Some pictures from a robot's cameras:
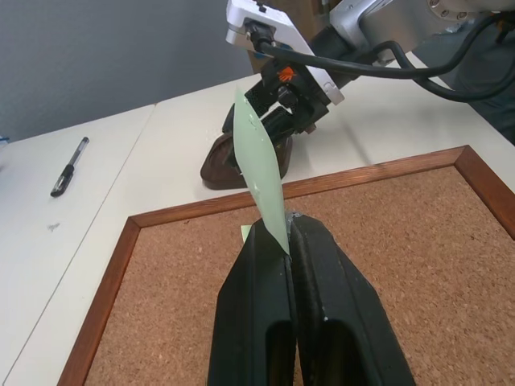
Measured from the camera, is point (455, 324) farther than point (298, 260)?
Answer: Yes
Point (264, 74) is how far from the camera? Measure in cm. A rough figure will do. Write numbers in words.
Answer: Twenty-five centimetres
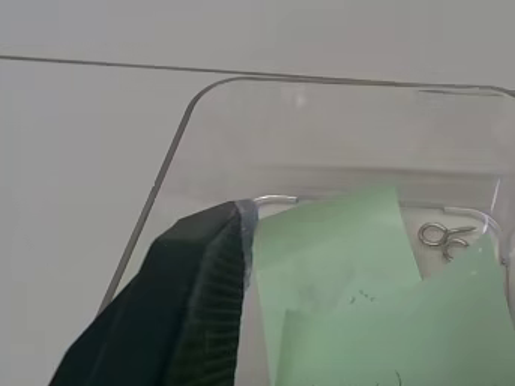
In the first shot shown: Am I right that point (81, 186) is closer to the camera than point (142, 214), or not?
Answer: No
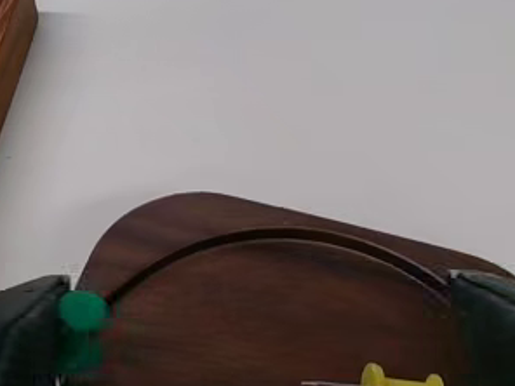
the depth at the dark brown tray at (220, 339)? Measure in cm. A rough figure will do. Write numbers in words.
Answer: Twelve centimetres
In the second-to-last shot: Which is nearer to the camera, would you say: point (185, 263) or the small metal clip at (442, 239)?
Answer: Point (185, 263)
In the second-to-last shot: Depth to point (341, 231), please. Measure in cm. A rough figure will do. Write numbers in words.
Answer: Twenty centimetres
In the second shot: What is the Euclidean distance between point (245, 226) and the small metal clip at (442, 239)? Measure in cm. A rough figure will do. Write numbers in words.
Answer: Twelve centimetres
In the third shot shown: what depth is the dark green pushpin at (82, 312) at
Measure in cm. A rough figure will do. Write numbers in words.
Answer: Ten centimetres
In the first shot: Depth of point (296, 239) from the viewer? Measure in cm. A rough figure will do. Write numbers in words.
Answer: Eight centimetres
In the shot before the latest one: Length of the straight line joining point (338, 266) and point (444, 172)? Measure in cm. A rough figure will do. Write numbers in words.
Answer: Six centimetres
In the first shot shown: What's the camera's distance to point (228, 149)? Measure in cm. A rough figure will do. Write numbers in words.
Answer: Thirty-four centimetres
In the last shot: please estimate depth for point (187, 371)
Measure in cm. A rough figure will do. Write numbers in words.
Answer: Twelve centimetres
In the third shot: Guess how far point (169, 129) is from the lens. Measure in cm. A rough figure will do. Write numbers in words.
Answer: Seventeen centimetres
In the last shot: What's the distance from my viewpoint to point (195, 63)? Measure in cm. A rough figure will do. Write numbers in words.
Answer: Eighteen centimetres
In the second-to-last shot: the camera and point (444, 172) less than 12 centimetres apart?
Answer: No
